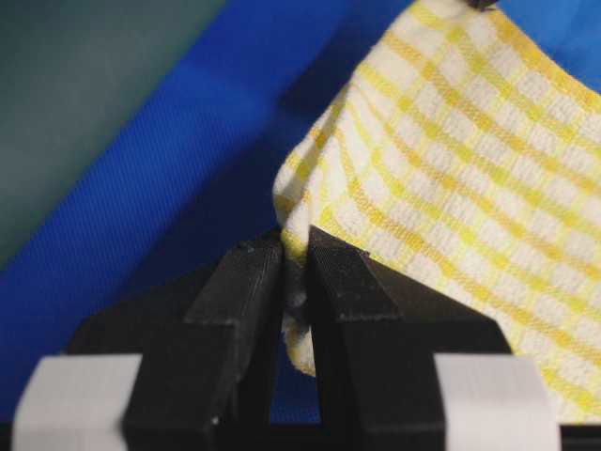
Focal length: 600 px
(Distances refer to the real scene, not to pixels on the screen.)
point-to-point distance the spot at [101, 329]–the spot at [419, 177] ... 130 mm
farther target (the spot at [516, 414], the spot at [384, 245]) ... the spot at [384, 245]
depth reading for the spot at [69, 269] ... 169 mm
